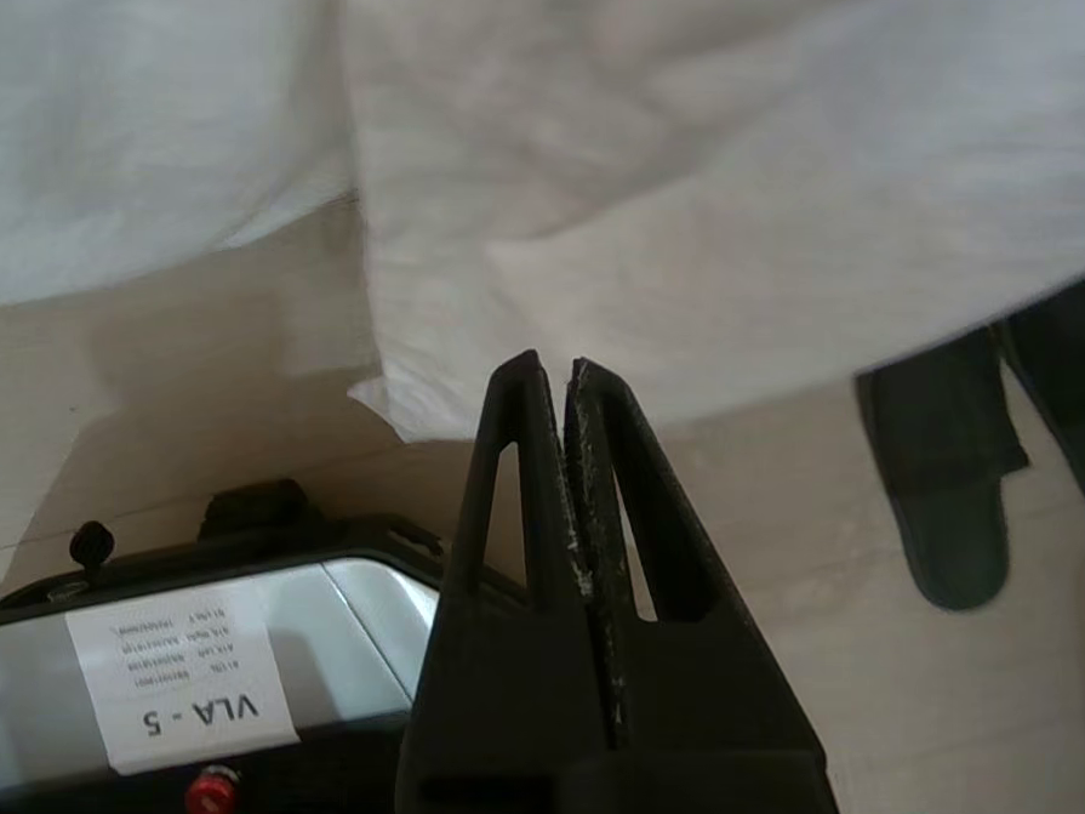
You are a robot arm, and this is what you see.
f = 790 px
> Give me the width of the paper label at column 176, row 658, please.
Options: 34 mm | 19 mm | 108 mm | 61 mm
108 mm
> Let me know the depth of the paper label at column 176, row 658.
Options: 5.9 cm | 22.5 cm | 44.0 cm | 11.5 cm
44.0 cm
